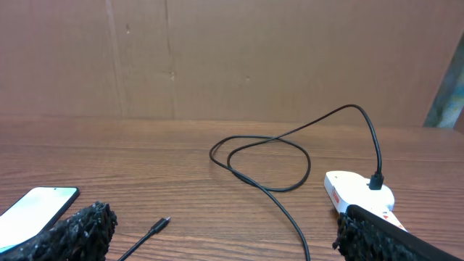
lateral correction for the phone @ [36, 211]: left
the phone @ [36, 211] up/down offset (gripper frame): down 16.8 centimeters
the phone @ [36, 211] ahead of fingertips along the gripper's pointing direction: 17.5 centimeters
